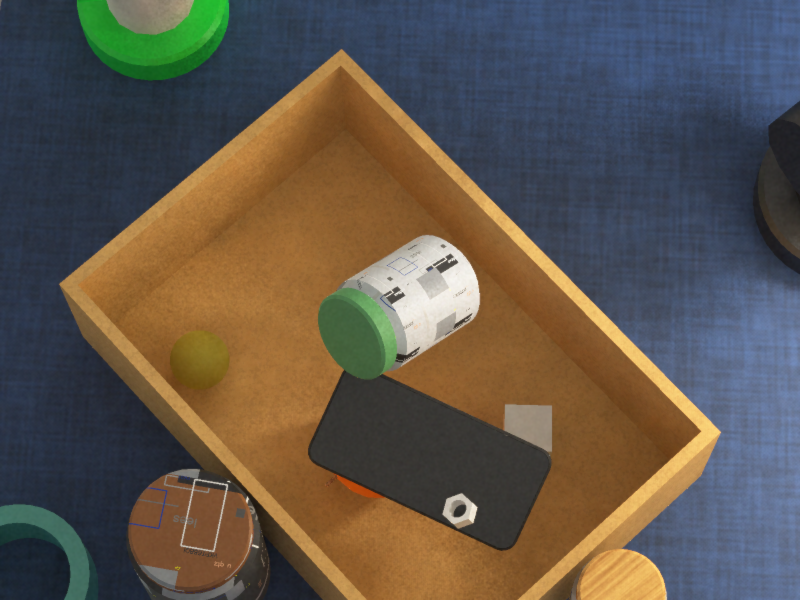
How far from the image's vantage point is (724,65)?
5.873 feet

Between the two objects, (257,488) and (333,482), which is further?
(333,482)

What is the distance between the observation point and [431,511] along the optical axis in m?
1.605

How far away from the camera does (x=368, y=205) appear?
1.754m

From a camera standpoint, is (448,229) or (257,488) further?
(448,229)

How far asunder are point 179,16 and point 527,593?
52.0cm

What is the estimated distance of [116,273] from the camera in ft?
5.415

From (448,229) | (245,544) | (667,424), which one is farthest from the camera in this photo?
(448,229)

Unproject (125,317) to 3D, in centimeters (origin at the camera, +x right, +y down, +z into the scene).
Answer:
(-20.1, 1.3, 172.8)

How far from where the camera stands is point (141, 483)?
1.692 metres

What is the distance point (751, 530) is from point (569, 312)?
0.209 metres

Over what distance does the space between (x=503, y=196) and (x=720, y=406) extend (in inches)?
8.85

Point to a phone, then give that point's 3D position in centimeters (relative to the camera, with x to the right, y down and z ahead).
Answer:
(429,456), at (2.0, 10.7, 160.4)

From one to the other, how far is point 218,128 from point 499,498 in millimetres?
378

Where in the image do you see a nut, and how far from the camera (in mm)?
(452, 507), 1597 mm

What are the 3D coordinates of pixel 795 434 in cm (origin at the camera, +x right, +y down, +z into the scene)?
(28.5, 9.7, 169.9)

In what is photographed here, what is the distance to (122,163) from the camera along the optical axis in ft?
5.805

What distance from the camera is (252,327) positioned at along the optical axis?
5.658ft

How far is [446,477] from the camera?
5.261ft
